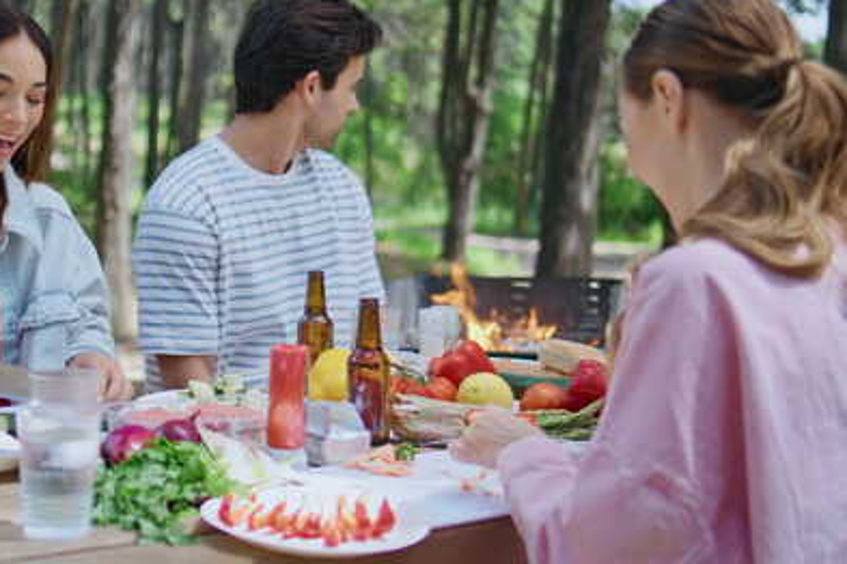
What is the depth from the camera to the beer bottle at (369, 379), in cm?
280.1
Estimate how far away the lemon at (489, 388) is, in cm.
310.0
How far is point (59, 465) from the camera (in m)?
2.096
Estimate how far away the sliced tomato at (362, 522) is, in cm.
216.0
